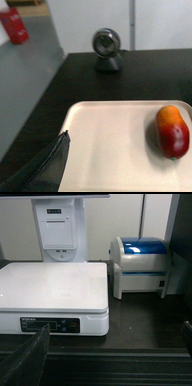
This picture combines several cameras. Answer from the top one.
gap between jaw tips and the flat beige plastic tray at (x=108, y=136)?
=> about 265mm
